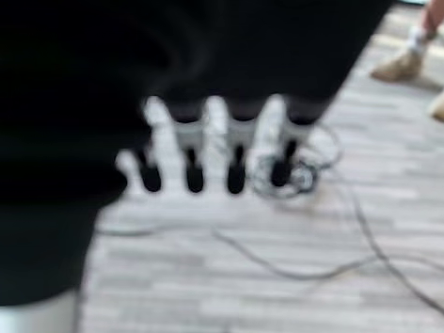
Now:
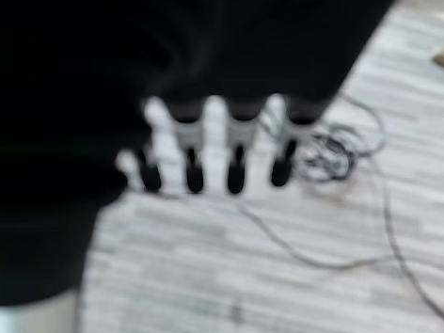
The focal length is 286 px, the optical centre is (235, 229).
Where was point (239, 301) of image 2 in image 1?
[228, 328]
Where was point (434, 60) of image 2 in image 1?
[371, 75]
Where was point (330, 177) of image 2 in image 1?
[297, 191]
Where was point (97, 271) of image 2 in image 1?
hidden
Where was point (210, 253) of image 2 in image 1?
[191, 284]
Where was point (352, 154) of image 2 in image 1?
[313, 168]
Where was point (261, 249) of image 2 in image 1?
[243, 271]
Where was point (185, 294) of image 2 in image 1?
[170, 332]
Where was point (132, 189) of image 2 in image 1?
[101, 232]
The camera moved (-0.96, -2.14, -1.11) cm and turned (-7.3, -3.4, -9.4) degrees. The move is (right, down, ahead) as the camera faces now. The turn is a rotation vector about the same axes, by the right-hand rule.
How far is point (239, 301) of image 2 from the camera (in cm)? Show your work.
Same point in image 1: (228, 328)
Lens distortion: small
Without the rotation = (228, 328) rotated by (7.3, 3.4, 9.4) degrees = (232, 288)
Shift in y = 288 - 301 = -13 px
Pixels from centre = 288 - 229 = 59 px
Depth = (focal length × move down - pixels from centre × move ahead) / shift = (286 × (-2.14) - 59 × (-1.11)) / (-13) = (-612.04 - (-65.49)) / (-13) = -546.55 / (-13) = 42.0 cm
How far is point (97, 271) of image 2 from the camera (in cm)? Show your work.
Same point in image 1: hidden, so can't triangulate
Estimated depth ≈ 43.0 cm
